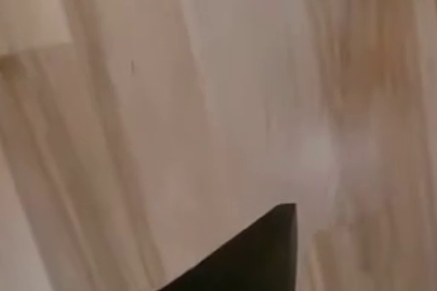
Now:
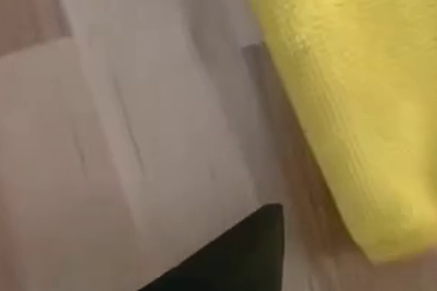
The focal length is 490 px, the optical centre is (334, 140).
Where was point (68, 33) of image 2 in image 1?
out of view
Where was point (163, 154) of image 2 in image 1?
out of view
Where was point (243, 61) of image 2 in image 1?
out of view
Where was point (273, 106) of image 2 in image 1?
out of view
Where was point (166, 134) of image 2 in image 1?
out of view
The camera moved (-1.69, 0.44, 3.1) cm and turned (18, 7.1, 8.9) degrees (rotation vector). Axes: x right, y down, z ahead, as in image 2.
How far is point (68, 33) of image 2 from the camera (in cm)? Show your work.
Same point in image 1: out of view, so can't triangulate
Depth by eye ≈ 13.9 cm
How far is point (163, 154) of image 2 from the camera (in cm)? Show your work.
Same point in image 1: out of view, so can't triangulate
Depth by eye ≈ 13.9 cm
